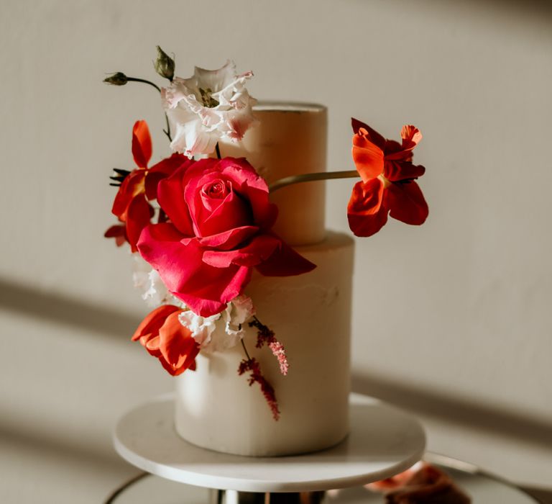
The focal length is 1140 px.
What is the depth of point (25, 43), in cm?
123.2
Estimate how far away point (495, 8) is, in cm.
122.9
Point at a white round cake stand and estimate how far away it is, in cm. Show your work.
Location: (305, 472)
Edge pixels: (118, 451), (422, 453)
Size in pixels = √((422 - 118)² + (453 - 451)²) = 304 px
Physical size ≈ 25.8 cm
Distance from the camera = focal length × physical size / size in pixels = 1140 × 25.8 / 304 = 96.8 cm
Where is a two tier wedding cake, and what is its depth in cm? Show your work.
Location: (252, 258)
Edge pixels: (229, 63), (264, 454)
Size in pixels = √((264 - 229)² + (454 - 63)²) = 393 px
Physical size ≈ 32.7 cm
Distance from the camera = focal length × physical size / size in pixels = 1140 × 32.7 / 393 = 94.9 cm
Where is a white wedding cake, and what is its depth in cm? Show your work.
Location: (284, 313)
Edge pixels: (264, 454), (310, 106)
Size in pixels = √((310 - 264)² + (454 - 106)²) = 351 px
Physical size ≈ 29.9 cm
Distance from the camera = focal length × physical size / size in pixels = 1140 × 29.9 / 351 = 97.1 cm
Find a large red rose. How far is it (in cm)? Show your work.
Location: (215, 234)
Edge pixels: (211, 159), (221, 310)
Size in pixels = √((221 - 211)² + (310 - 159)²) = 151 px
Physical size ≈ 11.8 cm
Distance from the camera = focal length × physical size / size in pixels = 1140 × 11.8 / 151 = 89.1 cm
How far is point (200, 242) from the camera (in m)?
0.880
